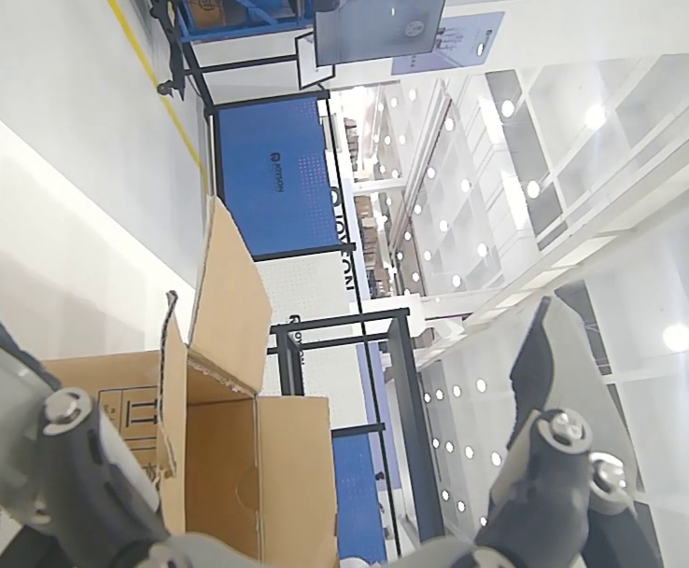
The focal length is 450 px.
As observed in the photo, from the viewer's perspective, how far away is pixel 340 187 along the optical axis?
12.376 feet

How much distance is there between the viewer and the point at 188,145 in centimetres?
323.0

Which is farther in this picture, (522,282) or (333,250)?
(522,282)

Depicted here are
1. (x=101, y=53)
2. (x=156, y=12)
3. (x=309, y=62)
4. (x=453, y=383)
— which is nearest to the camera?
(x=101, y=53)

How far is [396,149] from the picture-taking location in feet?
19.14

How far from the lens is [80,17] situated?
179.3 cm

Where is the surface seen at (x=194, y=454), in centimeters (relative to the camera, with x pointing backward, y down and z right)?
(-54.4, 21.2, -18.6)

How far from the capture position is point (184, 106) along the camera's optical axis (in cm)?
322.9

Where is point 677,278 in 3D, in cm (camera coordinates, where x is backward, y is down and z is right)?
(-440.3, -5.6, 324.3)

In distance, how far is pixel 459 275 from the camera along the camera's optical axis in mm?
6266

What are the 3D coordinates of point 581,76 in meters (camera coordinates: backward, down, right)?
(-4.584, -2.116, 2.418)

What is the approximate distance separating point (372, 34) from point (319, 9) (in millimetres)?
401

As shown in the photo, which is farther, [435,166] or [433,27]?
[435,166]

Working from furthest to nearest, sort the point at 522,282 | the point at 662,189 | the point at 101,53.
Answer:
the point at 522,282 > the point at 662,189 > the point at 101,53

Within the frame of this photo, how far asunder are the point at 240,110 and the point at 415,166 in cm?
264.4

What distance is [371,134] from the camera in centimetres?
572.3

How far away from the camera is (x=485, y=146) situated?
18.399 feet

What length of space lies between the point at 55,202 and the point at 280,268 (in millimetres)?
3105

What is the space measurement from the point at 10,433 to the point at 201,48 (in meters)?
4.05

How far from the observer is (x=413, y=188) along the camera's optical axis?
5987mm

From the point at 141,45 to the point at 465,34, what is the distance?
7.444ft

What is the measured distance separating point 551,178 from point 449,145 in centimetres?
142.0
